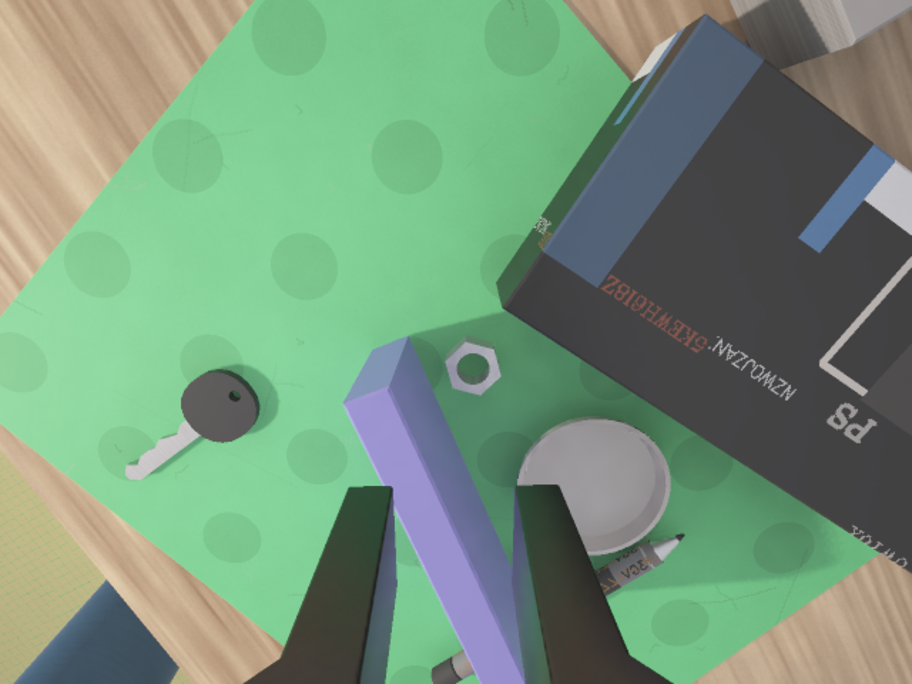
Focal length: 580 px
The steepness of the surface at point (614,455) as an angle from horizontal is 0 deg.
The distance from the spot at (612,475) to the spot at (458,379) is 0.07 meters.
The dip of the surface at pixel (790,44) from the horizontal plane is 90 deg.
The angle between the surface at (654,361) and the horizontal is 0 deg.
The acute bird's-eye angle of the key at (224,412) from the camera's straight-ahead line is 58 deg.
